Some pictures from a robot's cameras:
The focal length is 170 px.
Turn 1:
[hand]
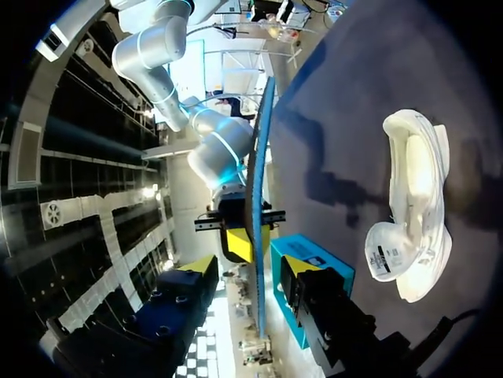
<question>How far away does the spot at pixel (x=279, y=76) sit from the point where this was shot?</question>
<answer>around 229cm</answer>
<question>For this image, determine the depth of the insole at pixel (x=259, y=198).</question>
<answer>around 11cm</answer>
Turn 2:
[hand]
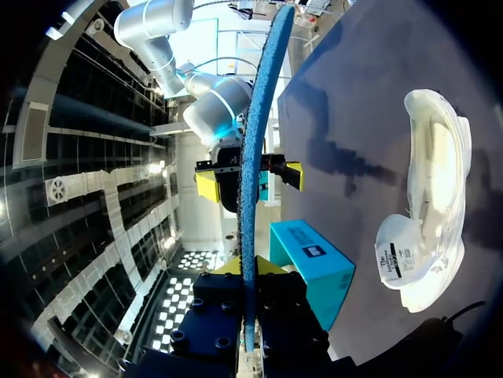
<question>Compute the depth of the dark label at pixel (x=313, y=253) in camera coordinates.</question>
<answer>around 41cm</answer>
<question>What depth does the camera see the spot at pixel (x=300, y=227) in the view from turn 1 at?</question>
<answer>around 68cm</answer>
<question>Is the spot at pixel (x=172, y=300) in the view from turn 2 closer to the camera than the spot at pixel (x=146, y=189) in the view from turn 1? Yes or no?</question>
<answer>yes</answer>
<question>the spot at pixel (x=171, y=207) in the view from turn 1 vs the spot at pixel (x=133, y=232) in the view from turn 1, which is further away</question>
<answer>the spot at pixel (x=171, y=207) in the view from turn 1</answer>
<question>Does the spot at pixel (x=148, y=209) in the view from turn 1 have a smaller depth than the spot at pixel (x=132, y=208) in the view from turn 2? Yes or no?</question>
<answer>no</answer>
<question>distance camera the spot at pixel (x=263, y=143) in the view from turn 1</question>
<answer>around 11cm</answer>
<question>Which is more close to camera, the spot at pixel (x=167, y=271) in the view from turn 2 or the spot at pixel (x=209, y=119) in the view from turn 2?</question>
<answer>the spot at pixel (x=209, y=119) in the view from turn 2</answer>
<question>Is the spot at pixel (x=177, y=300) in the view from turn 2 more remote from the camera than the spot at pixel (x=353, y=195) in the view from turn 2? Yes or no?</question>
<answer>yes</answer>
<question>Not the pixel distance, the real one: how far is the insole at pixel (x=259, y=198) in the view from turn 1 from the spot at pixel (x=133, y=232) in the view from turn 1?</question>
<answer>around 686cm</answer>
